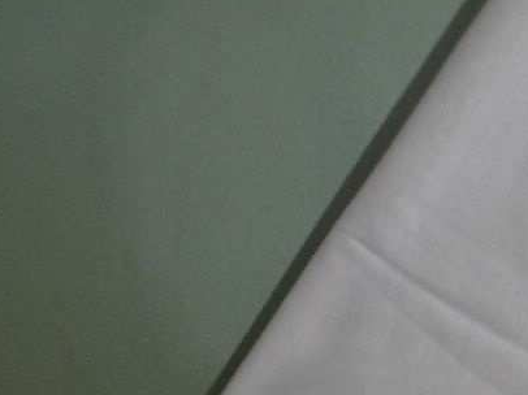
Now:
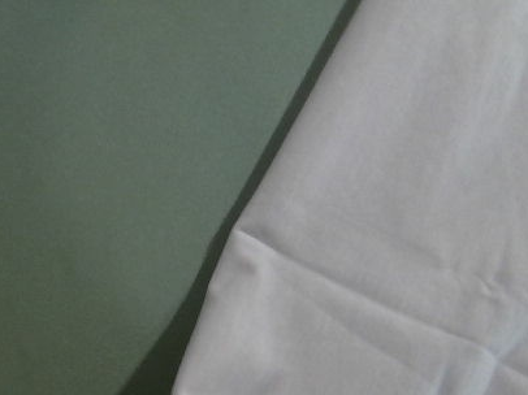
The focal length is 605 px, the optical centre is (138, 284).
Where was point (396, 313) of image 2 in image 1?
[516, 347]
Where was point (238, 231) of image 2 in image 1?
[337, 232]
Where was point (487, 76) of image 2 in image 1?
out of view
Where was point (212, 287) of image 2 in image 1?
[299, 297]
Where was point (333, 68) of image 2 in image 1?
[461, 51]
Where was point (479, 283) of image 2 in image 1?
out of view
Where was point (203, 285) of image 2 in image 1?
[288, 293]
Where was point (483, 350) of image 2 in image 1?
out of view
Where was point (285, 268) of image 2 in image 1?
[387, 281]
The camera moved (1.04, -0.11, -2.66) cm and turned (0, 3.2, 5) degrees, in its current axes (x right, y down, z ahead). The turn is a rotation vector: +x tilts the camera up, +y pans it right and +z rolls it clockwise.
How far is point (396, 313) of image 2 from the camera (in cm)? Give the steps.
Match in image 1: (516, 347)
Lens distortion: small
With the camera's turn undone = (516, 347) rotated by (0, -3.2, -5) degrees = (474, 314)
Shift in x = 474 − 396 = 78 px
Pixels from centre = 474 − 138 = 336 px
Depth = (focal length × move right − pixels from centre × move ahead) ÷ shift = (605 × 1.04 − 336 × (-2.66)) ÷ 78 = (629.2 − (-893.76)) ÷ 78 = 1522.96 ÷ 78 = 19.5 cm
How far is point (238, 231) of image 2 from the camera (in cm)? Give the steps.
Match in image 1: (337, 232)
Lens distortion: small
With the camera's turn undone = (337, 232) rotated by (0, -3.2, -5) degrees = (295, 217)
Shift in x = 295 − 238 = 57 px
Pixels from centre = 295 − 138 = 157 px
Depth = (focal length × move right − pixels from centre × move ahead) ÷ shift = (605 × 1.04 − 157 × (-2.66)) ÷ 57 = (629.2 − (-417.62)) ÷ 57 = 1046.82 ÷ 57 = 18.4 cm
